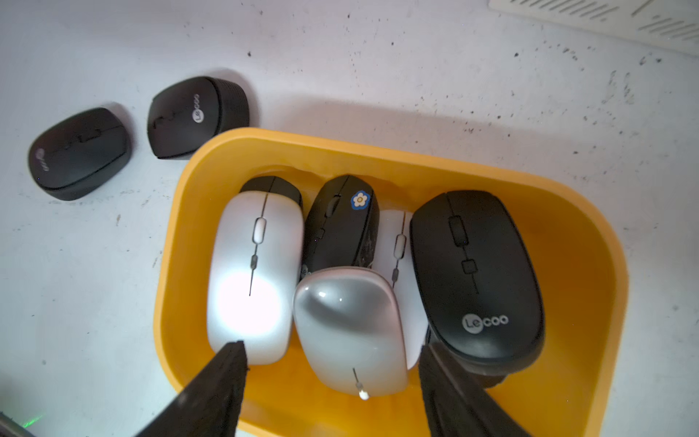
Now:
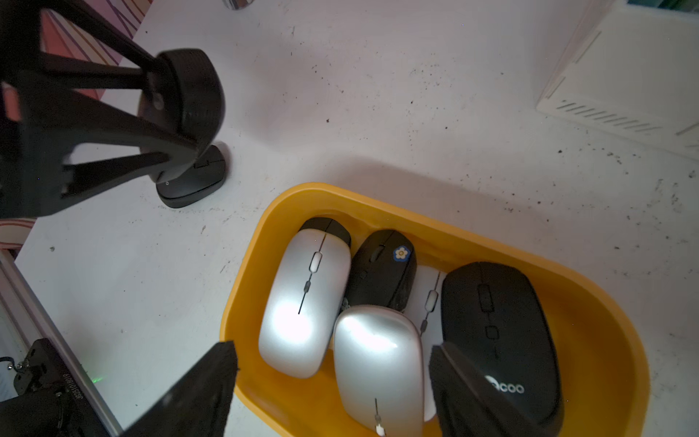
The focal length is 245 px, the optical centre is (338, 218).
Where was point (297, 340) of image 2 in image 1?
[254, 325]
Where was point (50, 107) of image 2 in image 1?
moved
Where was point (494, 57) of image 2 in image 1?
out of view
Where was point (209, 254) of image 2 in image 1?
[134, 247]
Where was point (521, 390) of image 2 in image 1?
[505, 321]
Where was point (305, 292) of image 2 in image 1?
[252, 268]
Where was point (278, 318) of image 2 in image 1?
[225, 306]
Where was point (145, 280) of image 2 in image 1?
[57, 297]
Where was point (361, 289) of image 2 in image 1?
[320, 251]
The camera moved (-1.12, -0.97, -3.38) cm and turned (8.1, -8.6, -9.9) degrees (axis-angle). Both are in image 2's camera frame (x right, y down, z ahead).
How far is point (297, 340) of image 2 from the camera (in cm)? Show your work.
In image 1: (254, 325)
Lens distortion: small, but non-square pixels can throw off triangulation
Depth ≈ 18.6 cm
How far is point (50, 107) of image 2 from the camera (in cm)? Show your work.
In image 1: it moved, so can't triangulate
Depth ≈ 9.6 cm
